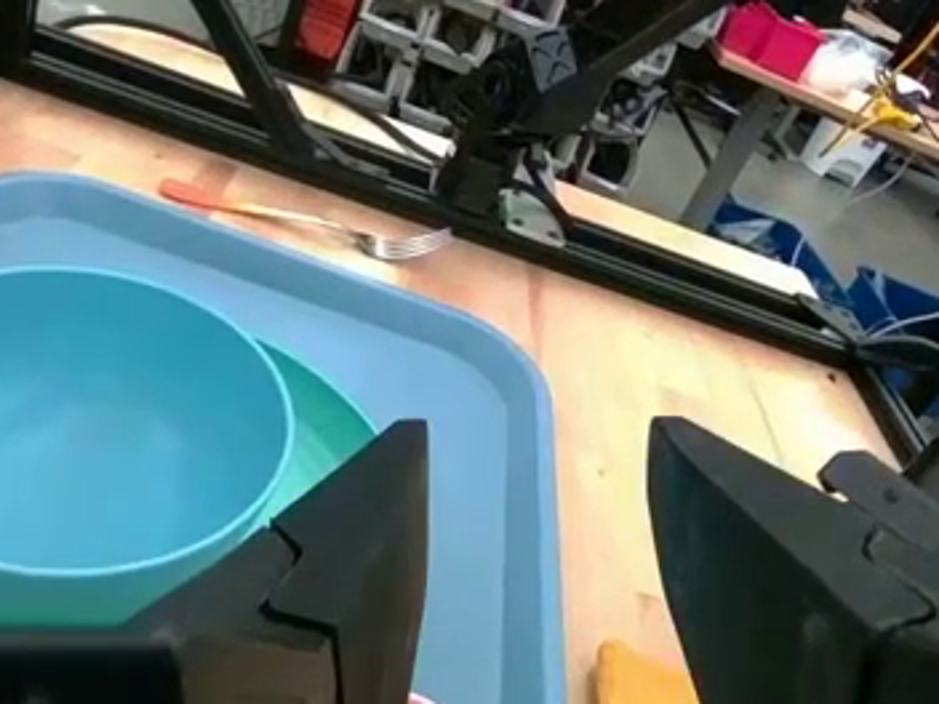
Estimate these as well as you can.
If the robot turned its wrist camera as little as possible so that the bowl located at <60, 414> ended up dead centre, would it turn right or left?
[a] right [b] left
b

After mirroring the image top-to-bottom, is the bowl located at <60, 414> on the right or left side?
[a] left [b] right
a

